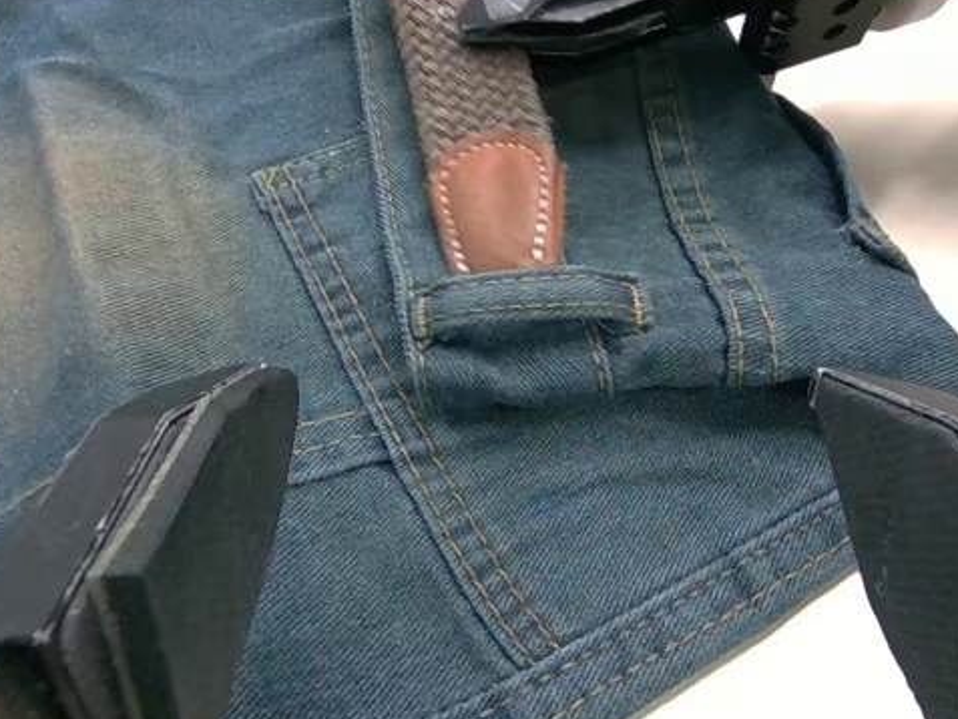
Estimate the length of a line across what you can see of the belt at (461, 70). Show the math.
Physical size ≈ 3.1 cm
Edges: (409, 82), (525, 57)
Size in pixels = √((525 - 409)² + (82 - 57)²) = 119 px
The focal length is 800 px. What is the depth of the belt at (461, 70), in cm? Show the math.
Depth = focal length × physical size / size in pixels = 800 × 3.1 / 119 = 20.8 cm
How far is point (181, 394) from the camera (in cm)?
7.6
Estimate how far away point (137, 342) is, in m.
0.191
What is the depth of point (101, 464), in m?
0.065
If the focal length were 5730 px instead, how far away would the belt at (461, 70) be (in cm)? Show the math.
Depth = focal length × physical size / size in pixels = 5730 × 3.1 / 119 = 149.3 cm
